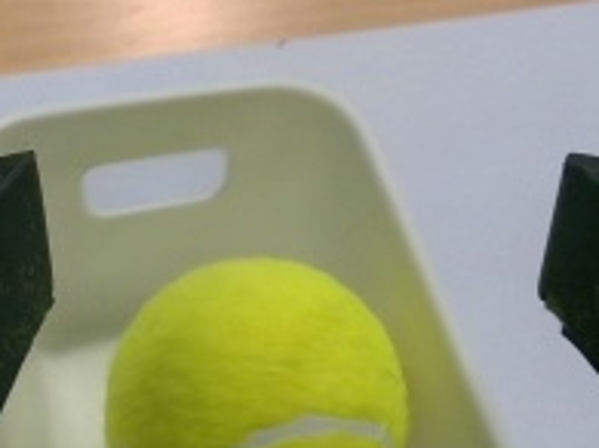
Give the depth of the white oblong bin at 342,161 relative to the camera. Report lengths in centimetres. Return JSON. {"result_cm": 17.1}
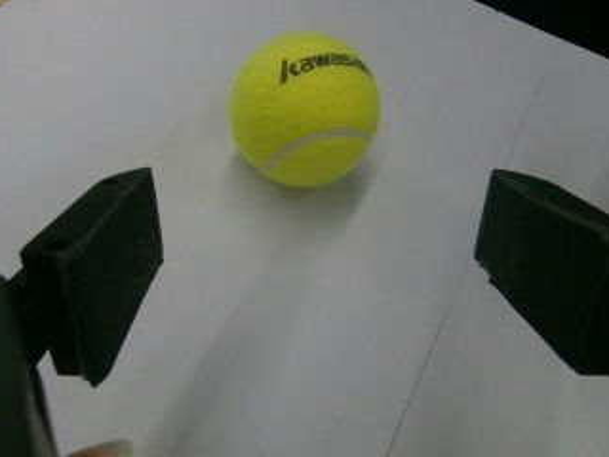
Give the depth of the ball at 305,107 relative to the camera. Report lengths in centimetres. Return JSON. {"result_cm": 15.8}
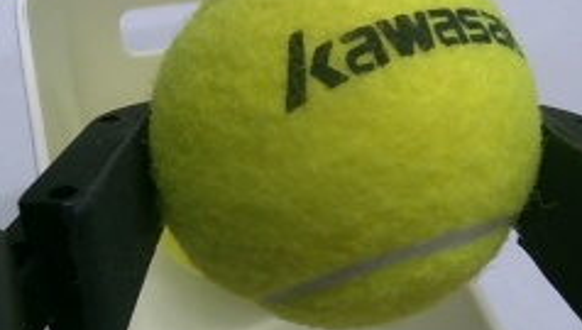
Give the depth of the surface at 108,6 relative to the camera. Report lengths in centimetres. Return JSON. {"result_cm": 19.3}
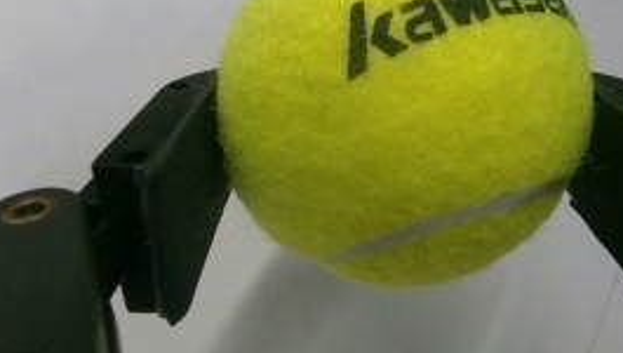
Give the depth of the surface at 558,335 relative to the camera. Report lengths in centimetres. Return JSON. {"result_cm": 15.5}
